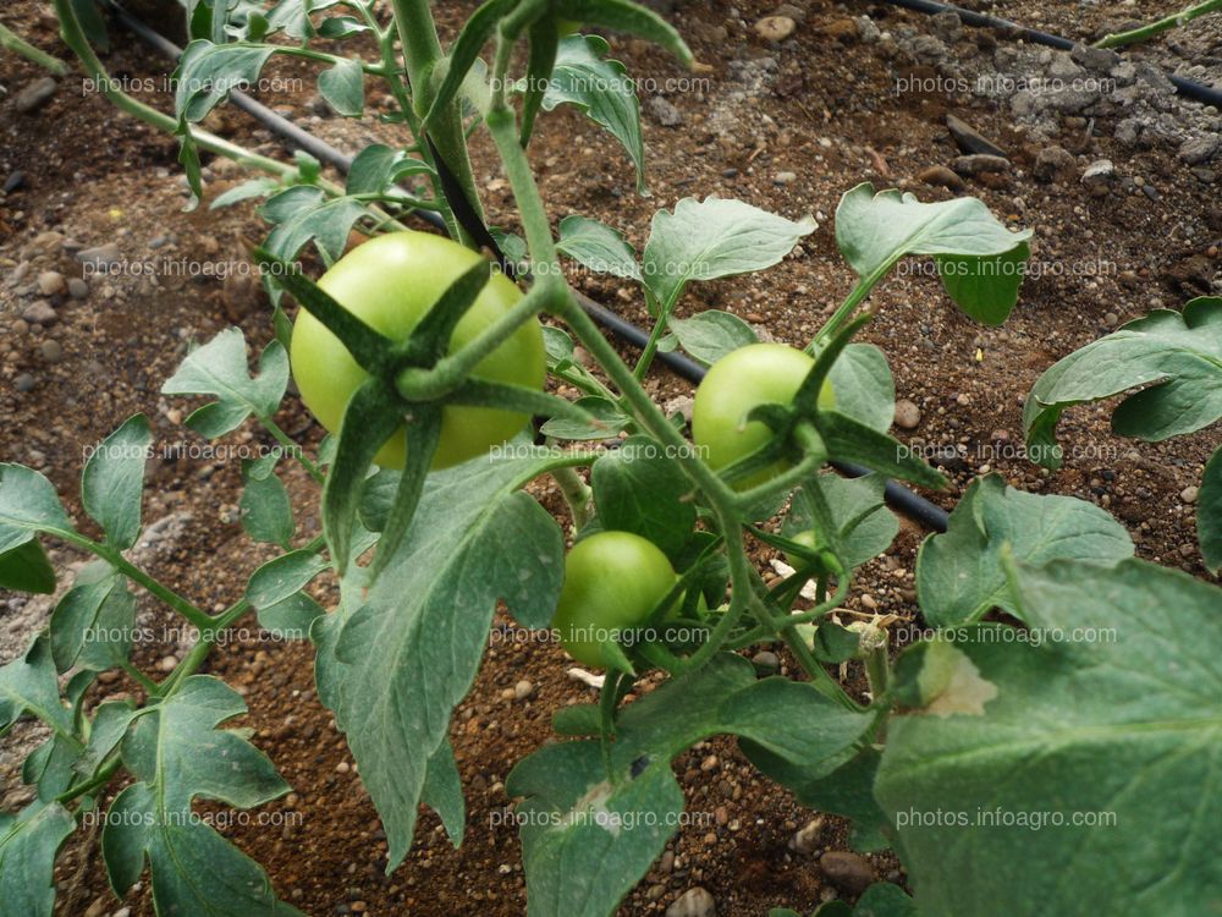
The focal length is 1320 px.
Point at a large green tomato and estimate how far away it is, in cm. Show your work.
Location: (395, 312)
Edge pixels: (319, 285), (541, 388)
Size in pixels = sqrt((541 - 319)^2 + (388 - 285)^2) = 245 px
True size: about 5.8 cm
Distance from the camera = focal length * true size / size in pixels = 1320 * 5.8 / 245 = 31.2 cm
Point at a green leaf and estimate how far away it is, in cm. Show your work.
Location: (435, 624)
Edge pixels: (391, 866), (527, 448)
Size in pixels = sqrt((527 - 391)^2 + (866 - 448)^2) = 440 px
True size: about 12.8 cm
Distance from the camera = focal length * true size / size in pixels = 1320 * 12.8 / 440 = 38.4 cm
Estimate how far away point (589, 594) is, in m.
0.392
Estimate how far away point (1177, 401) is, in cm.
44.8
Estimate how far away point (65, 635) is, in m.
0.450
